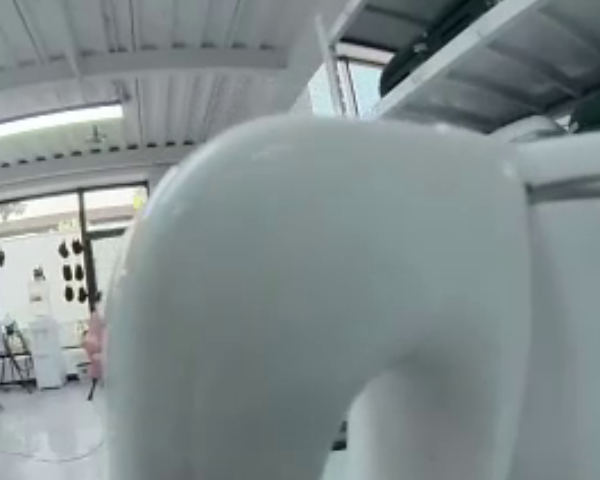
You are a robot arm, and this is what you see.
how far is it the spot at (270, 39) to the spot at (157, 66)
I need it in m.

approx 0.95 m

how far is it the spot at (53, 69) to the spot at (80, 324)
I need it in m.

approx 3.01 m

how far is it the spot at (78, 218) to the spot at (87, 309)
I need it in m.

approx 1.22 m

Please tell me the depth of the spot at (30, 143) as seen from the camera. I need it in m.

I'd say 3.27 m.

Say the depth of the spot at (270, 39). I need it in m.

Approximately 2.85 m.

Quick one: depth of the spot at (53, 69) in m?

Close to 2.24 m.

Work out which of the spot at (157, 66) and the spot at (87, 309) is closer to the camera.

The spot at (157, 66) is closest.

From this vantage point, how far off is the spot at (80, 324) in m?

Roughly 3.65 m from the viewpoint.

